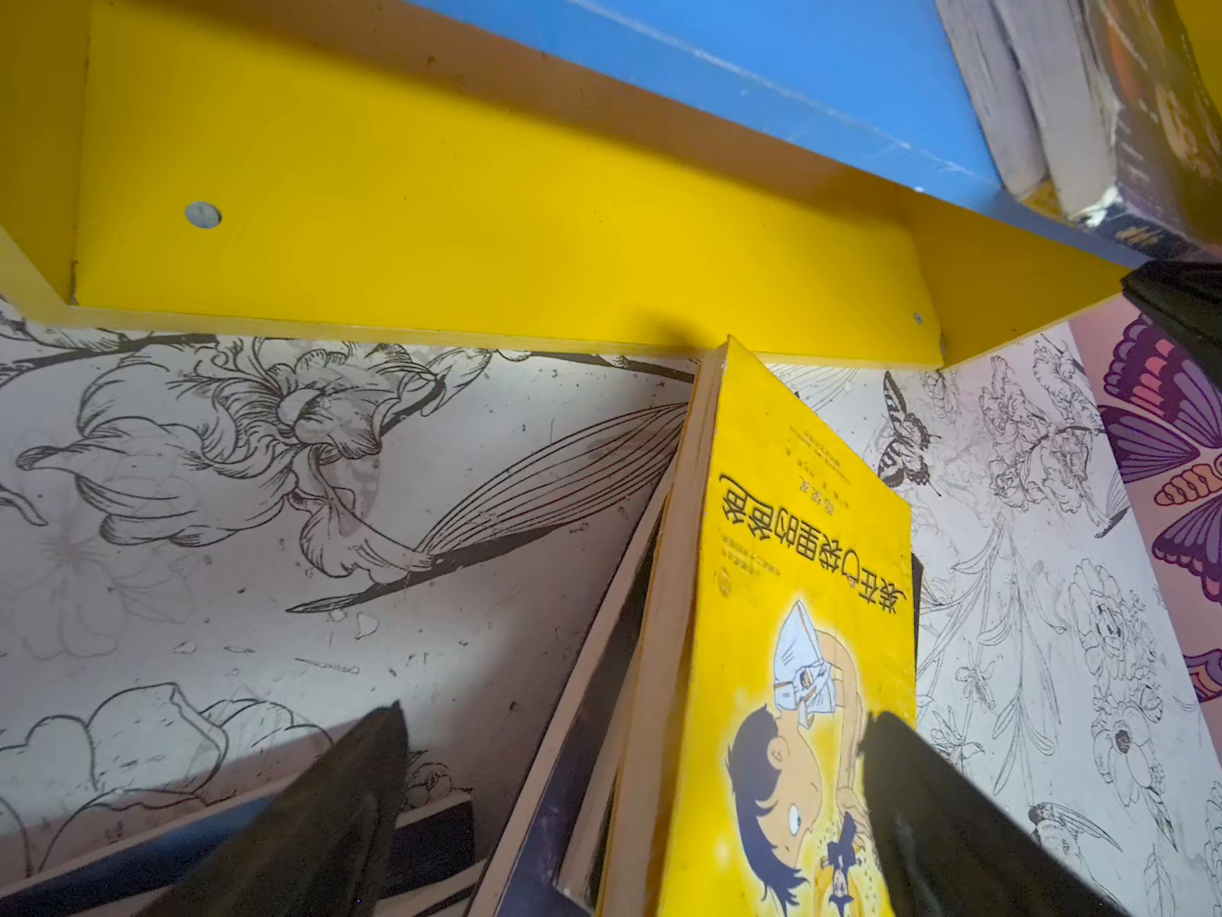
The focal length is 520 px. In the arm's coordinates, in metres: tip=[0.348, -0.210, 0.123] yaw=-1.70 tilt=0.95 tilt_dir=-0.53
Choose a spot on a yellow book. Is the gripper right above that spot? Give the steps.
Yellow book: at (793, 635)
Going straight down, the gripper lands at: (475, 707)
Gap right in the image ≈ 0.097 m
Gap up in the image ≈ 0.022 m
Image right, in the arm's axes = (cos(yaw), sin(yaw)) = (cos(-1.70), sin(-1.70)) = (-0.129, -0.992)
Image up, in the arm's axes = (-sin(yaw), cos(yaw)) = (0.992, -0.129)
Move = gap right * image right + gap up * image up = 0.097 * (-0.129, -0.992) + 0.022 * (0.992, -0.129) = (0.009, -0.099) m
Target = tip + move = (0.348, -0.210) + (0.009, -0.099) = (0.357, -0.309) m
Length of the move = sqrt(0.009^2 + (-0.099)^2) = 0.099 m
Lined up (within 0.02 m)? 0.099 >= 0.02, so no
